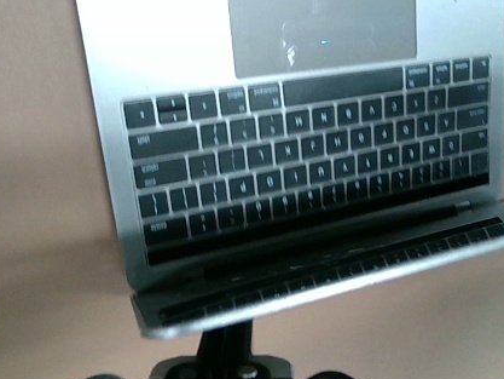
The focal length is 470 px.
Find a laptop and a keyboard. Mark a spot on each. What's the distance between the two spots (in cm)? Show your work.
Laptop: pixel (297, 81), depth ~ 30.1 cm
Keyboard: pixel (244, 162), depth ~ 30.0 cm
Offset across the image ~ 6.2 cm
Depth offset = 30.1 - 30.0 = 0.1 cm
Distance = sqrt(offset across the image**2 + depth offset**2) = sqrt(6.2**2 + 0.1**2) = 6.2 cm
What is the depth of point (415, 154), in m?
0.346
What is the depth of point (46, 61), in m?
0.254
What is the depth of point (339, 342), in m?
0.367
